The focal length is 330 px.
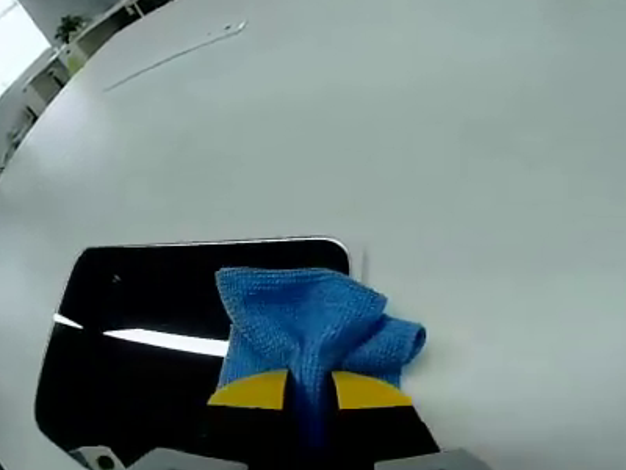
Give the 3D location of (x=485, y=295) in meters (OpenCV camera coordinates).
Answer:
(0.079, 0.028, 0.133)

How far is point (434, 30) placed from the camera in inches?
10.17

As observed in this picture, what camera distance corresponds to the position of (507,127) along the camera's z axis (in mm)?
177

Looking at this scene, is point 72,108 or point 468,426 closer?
point 468,426

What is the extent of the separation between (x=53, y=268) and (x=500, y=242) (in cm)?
35.2

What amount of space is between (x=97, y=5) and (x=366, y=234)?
5759 millimetres

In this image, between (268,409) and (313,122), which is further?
(313,122)

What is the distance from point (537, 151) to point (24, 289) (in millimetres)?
462

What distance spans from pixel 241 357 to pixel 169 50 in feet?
1.73

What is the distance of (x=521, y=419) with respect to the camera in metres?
0.10

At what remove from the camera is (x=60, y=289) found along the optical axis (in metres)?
0.22

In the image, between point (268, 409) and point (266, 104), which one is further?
point (266, 104)

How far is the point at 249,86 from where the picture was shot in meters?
0.28

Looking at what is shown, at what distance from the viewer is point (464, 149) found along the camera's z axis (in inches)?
7.00

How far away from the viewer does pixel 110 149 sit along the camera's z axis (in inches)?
12.48

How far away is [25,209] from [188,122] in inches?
12.33

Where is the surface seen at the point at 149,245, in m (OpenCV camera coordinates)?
(-0.113, 0.008, 0.208)

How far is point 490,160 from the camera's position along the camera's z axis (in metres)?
0.17

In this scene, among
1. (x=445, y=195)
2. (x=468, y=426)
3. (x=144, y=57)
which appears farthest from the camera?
(x=144, y=57)

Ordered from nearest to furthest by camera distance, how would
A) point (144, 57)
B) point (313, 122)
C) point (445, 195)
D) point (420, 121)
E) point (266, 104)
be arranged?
1. point (445, 195)
2. point (420, 121)
3. point (313, 122)
4. point (266, 104)
5. point (144, 57)

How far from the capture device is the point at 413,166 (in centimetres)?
18.2

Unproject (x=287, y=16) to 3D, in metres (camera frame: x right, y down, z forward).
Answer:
(-0.030, -0.294, 0.371)

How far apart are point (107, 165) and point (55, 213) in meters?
0.09
